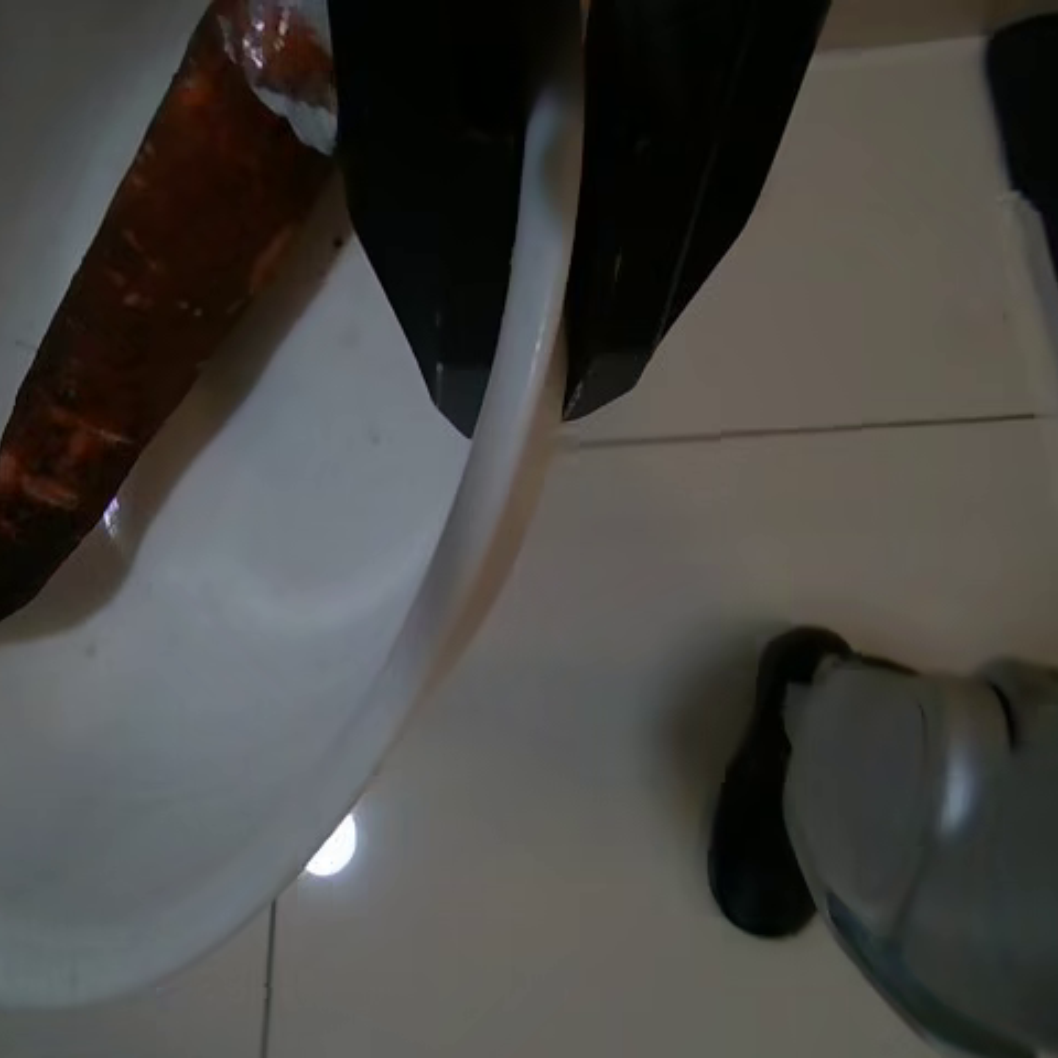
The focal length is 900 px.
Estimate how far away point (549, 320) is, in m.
0.068
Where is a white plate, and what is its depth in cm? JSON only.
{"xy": [58, 803], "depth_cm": 13.5}
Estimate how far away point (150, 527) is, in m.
0.154
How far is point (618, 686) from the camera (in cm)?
59.6
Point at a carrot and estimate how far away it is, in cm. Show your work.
Position in the image: (221, 186)
Opposite edges: (55, 314), (191, 383)
Apparent size = sqrt((191 - 55)**2 + (383 - 314)**2) = 153 px
Physical size ~ 2.2 cm
Depth = focal length * physical size / apparent size = 900 * 2.2 / 153 = 12.9 cm
